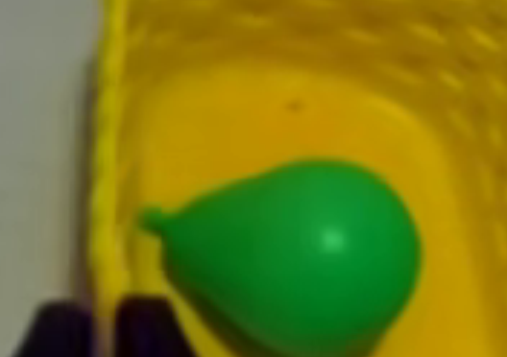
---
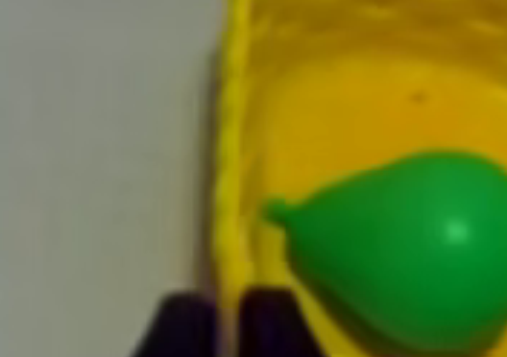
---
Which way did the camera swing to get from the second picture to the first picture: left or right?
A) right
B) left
A
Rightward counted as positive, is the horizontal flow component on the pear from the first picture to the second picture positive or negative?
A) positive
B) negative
A
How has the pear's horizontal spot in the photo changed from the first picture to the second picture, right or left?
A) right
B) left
A
